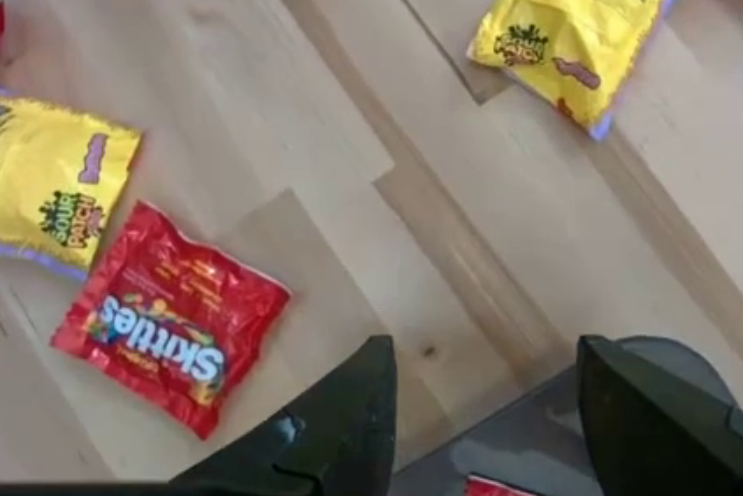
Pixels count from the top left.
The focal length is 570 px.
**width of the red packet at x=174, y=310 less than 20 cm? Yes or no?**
Yes

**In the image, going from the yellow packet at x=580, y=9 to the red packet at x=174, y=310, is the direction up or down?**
Down

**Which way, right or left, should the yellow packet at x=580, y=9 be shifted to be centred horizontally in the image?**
Left

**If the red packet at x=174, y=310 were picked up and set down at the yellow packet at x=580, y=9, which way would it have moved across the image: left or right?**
Right

